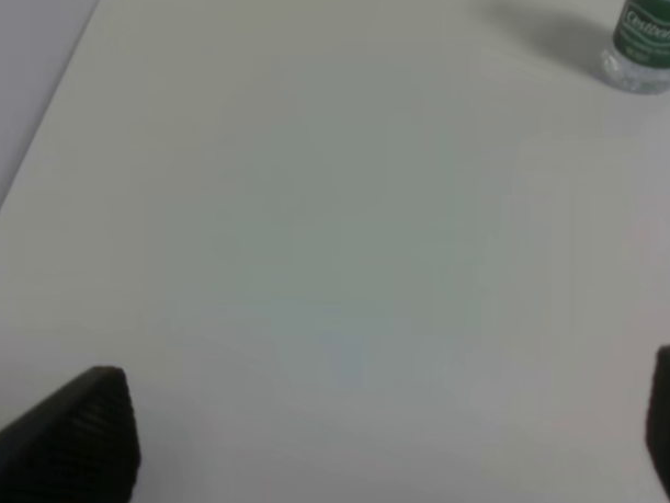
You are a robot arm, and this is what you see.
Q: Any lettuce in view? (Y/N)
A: N
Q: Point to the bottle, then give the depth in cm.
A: (651, 38), 42.9 cm
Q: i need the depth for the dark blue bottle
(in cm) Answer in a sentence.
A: I'd need a view that shows the dark blue bottle, and this one doesn't.
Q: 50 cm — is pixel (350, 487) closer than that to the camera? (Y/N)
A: Y
